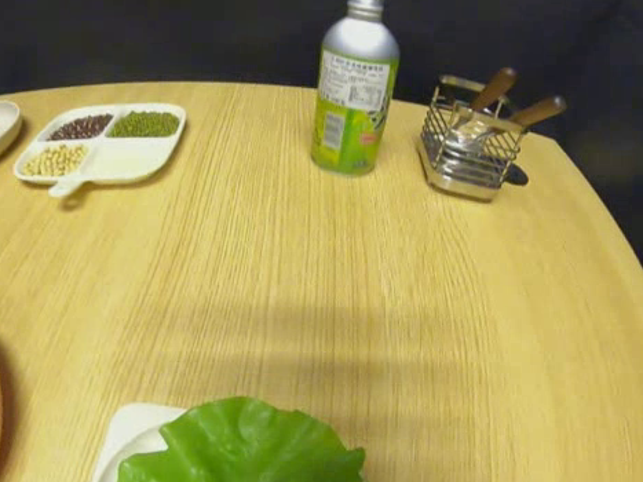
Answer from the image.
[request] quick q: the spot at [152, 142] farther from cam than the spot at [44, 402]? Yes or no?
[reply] Yes
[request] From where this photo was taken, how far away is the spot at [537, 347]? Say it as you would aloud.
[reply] Three hundred three millimetres
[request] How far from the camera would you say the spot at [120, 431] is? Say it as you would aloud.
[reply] Two hundred four millimetres
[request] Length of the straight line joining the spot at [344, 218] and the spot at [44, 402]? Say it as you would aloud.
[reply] Two hundred seventy-four millimetres
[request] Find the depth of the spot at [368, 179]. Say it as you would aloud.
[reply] Four hundred twenty-one millimetres
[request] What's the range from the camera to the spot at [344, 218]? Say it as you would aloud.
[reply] Three hundred seventy-four millimetres
